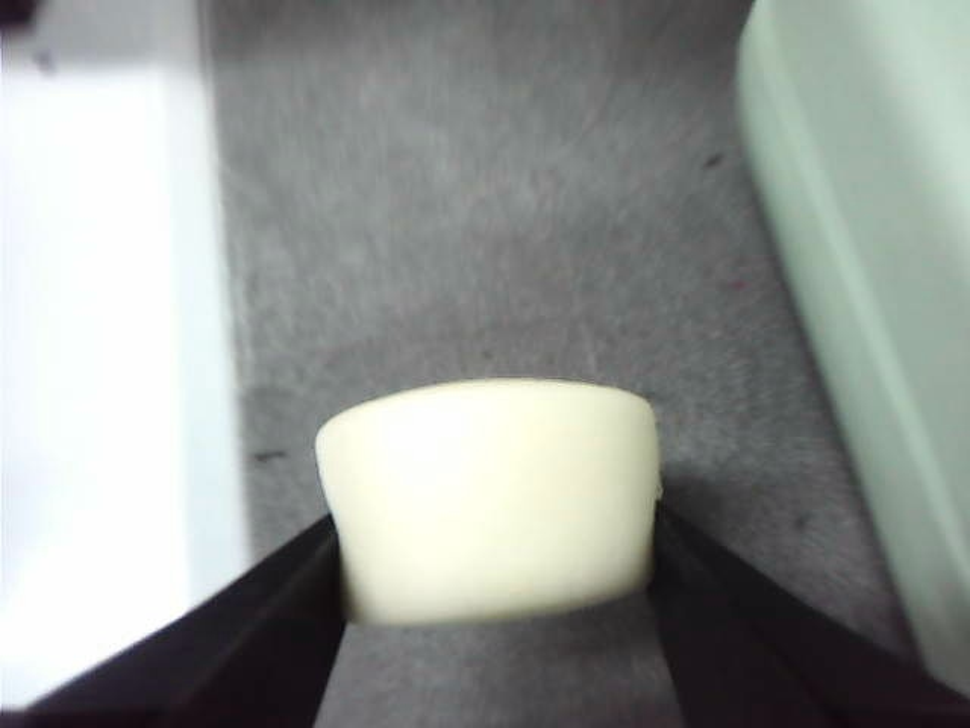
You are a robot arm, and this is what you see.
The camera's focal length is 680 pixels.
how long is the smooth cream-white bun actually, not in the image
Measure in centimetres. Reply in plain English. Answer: Probably 5.2 centimeters.
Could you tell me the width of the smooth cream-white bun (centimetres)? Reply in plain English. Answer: That'd be about 3.2 centimeters.
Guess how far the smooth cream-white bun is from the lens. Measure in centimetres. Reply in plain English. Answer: 9.4 centimeters.
